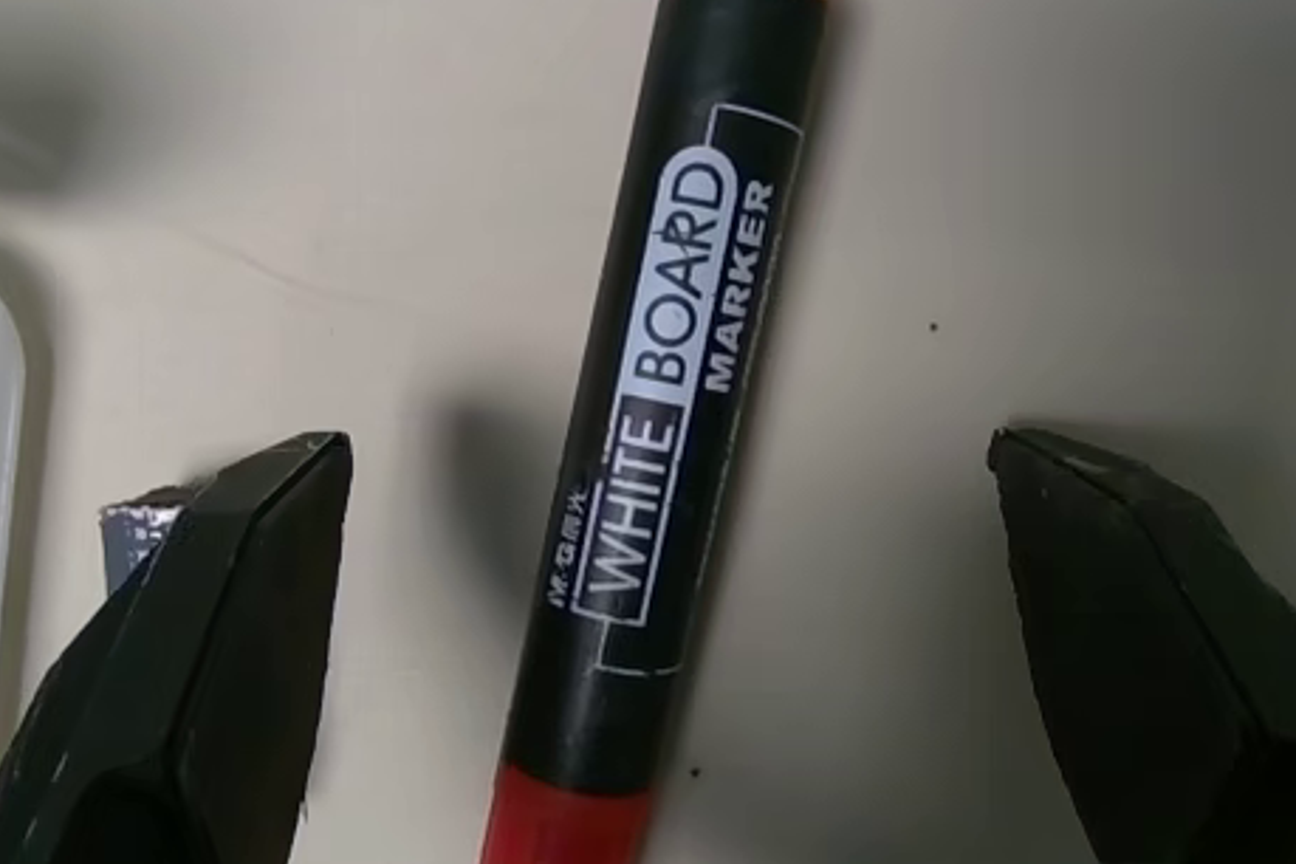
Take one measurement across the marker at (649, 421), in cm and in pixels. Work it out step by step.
Real size ≈ 1.7 cm
Edges: (573, 405), (733, 439)
Apparent size = √((733 − 573)² + (439 − 405)²) = 164 px
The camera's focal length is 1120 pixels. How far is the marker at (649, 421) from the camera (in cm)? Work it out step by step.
Depth = focal length × real size ÷ apparent size = 1120 × 1.7 ÷ 164 = 11.6 cm
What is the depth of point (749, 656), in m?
0.131
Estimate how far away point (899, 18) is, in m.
0.125
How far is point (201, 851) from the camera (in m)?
0.080
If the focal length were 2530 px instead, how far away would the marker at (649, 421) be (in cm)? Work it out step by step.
Depth = focal length × real size ÷ apparent size = 2530 × 1.7 ÷ 164 = 26.2 cm
